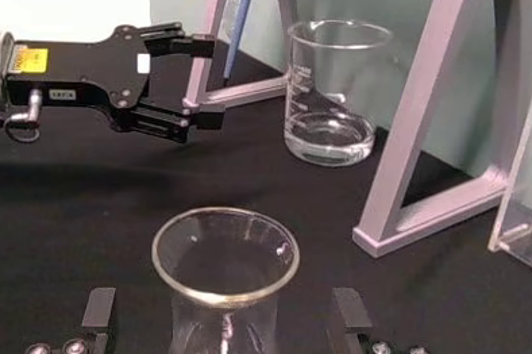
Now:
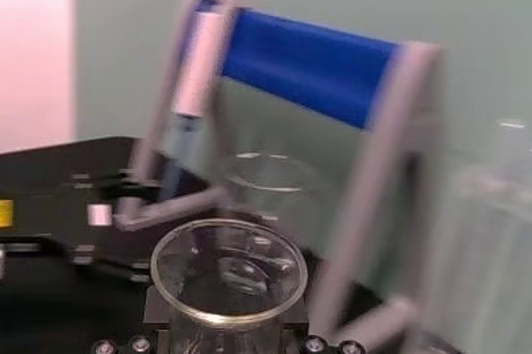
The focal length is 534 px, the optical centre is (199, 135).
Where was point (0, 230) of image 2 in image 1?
[38, 75]
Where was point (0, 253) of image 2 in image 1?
[37, 98]
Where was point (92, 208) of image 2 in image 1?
[139, 58]
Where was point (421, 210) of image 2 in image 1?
[519, 56]
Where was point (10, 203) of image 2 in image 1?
[51, 52]
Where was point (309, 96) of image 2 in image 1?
out of view
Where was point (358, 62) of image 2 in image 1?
out of view
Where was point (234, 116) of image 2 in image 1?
out of view
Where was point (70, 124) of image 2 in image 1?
hidden
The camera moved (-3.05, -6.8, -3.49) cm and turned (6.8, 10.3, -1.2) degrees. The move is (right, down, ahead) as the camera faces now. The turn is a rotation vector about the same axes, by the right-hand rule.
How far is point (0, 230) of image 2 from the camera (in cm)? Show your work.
In image 1: (38, 75)
Lens distortion: small
With the camera's turn undone = (38, 75) rotated by (-6.8, -10.3, 1.2) degrees = (-72, 132)
Disparity in y = 132 - 230 = -98 px
Pixels from centre = 132 - 135 = -3 px
Depth = (focal length * move down - pixels from centre * move ahead) / disparity = (534 * (-6.8) - (-3) * (-3.49)) / (-98) = (-3631.2 - 10.47) / (-98) = -3641.67 / (-98) = 37.2 cm
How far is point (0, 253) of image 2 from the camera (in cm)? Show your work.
In image 1: (37, 98)
Lens distortion: small
With the camera's turn undone = (37, 98) rotated by (-6.8, -10.3, 1.2) degrees = (-75, 157)
Disparity in y = 157 - 253 = -96 px
Pixels from centre = 157 - 135 = 22 px
Depth = (focal length * move down - pixels from centre * move ahead) / disparity = (534 * (-6.8) - 22 * (-3.49)) / (-96) = (-3631.2 - (-76.78)) / (-96) = -3554.42 / (-96) = 37.0 cm
